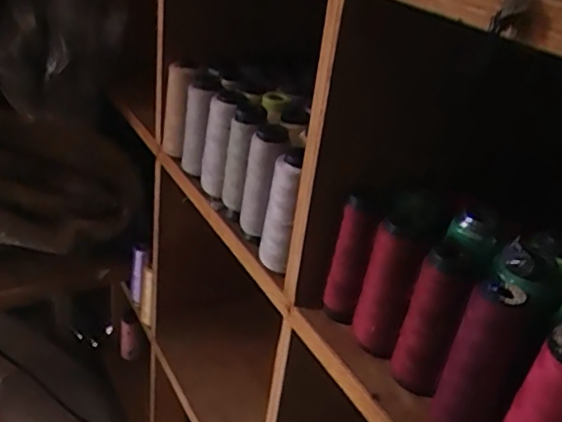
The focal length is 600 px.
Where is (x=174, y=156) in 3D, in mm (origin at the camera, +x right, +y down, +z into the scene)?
(-125, -64, 698)

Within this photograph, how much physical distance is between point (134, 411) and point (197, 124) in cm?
79.5

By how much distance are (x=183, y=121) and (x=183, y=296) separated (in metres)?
0.307

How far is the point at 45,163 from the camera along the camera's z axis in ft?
2.616

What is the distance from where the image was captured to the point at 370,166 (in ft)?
2.048

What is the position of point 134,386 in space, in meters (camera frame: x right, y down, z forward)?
(-0.302, 0.363, 1.227)

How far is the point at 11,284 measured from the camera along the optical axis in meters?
0.840

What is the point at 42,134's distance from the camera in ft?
2.632

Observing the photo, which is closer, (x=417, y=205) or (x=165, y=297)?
(x=417, y=205)

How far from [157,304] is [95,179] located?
20.9cm

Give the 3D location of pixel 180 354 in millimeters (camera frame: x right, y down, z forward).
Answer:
(-147, 210, 875)

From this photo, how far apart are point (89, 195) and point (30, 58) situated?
0.646ft

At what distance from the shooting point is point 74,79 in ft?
2.739

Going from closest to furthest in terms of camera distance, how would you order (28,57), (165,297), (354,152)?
(354,152), (28,57), (165,297)

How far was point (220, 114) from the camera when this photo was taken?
1.942ft

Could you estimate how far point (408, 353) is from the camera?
0.430 m

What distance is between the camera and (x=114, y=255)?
2.999 ft

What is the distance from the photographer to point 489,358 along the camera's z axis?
0.367m

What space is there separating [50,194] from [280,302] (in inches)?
16.63

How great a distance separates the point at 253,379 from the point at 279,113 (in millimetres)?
418

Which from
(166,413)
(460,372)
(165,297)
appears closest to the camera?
(460,372)

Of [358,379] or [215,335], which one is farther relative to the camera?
[215,335]

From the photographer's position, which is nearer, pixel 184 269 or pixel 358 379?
pixel 358 379
